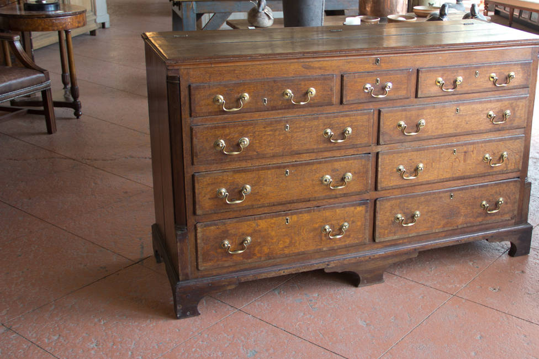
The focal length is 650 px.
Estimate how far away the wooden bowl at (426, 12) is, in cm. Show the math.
Opposite edges: (412, 10), (438, 10)
Physical span ≈ 12.9 cm
Apparent span = 438 − 412 = 26 px
Depth = focal length × physical span / apparent span = 650 × 12.9 / 26 = 322.5 cm
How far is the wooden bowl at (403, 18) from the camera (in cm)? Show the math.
Opposite edges: (387, 18), (416, 17)
Physical span ≈ 13.3 cm
Apparent span = √((416 − 387)² + (18 − 17)²) = 29 px
Depth = focal length × physical span / apparent span = 650 × 13.3 / 29 = 298.1 cm
